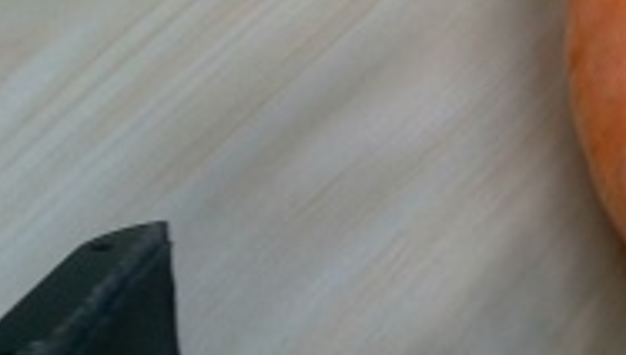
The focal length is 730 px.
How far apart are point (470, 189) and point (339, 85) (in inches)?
1.56

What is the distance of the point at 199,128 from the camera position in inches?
6.63

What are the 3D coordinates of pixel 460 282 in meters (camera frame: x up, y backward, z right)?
(-0.023, -0.154, 0.032)

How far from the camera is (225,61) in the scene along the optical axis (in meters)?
0.176

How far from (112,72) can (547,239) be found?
10.7 centimetres

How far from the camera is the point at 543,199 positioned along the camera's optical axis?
162 millimetres

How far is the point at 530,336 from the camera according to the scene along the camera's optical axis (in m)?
0.148

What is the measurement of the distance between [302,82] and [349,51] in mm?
14

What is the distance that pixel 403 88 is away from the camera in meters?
0.174

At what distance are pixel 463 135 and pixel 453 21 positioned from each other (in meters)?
0.032

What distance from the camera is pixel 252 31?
18.0 cm

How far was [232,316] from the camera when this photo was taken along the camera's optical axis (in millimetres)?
150

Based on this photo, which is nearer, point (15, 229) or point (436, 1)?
point (15, 229)

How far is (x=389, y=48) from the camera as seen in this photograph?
0.586ft

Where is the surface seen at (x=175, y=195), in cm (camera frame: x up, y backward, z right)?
(-0.4, -16.1, -2.9)

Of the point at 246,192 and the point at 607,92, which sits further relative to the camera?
the point at 246,192

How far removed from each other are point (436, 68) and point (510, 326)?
2.56 inches

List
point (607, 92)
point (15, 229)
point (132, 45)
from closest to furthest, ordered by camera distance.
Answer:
point (607, 92)
point (15, 229)
point (132, 45)

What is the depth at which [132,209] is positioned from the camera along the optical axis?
160 millimetres

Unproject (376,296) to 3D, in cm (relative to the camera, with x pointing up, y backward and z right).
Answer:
(-2.5, -15.2, 1.4)

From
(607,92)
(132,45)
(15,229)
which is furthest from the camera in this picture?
(132,45)

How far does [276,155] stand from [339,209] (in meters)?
0.019
